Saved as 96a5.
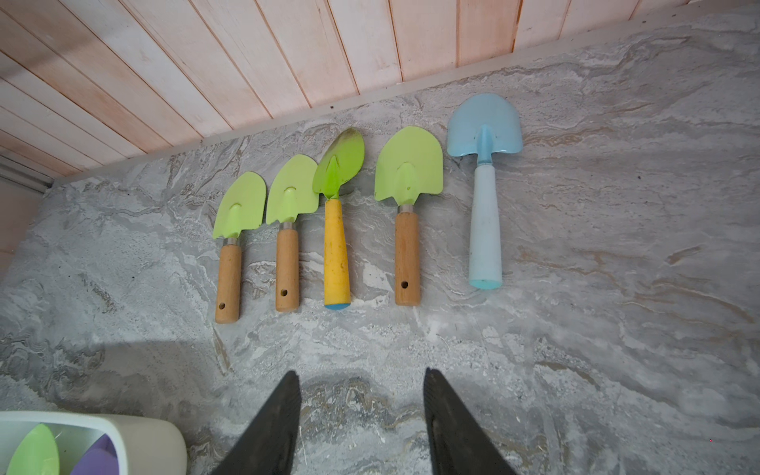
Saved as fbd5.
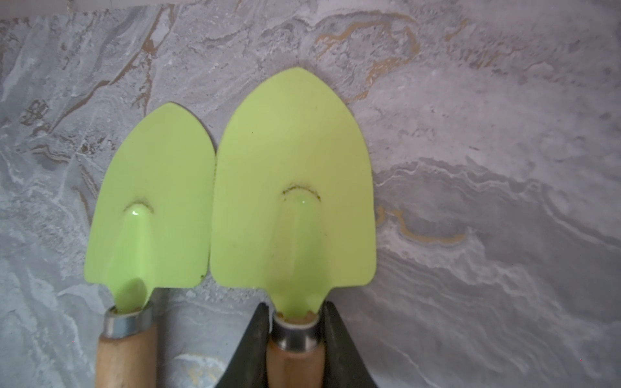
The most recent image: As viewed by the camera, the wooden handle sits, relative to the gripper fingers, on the left.
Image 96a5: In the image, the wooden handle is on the left.
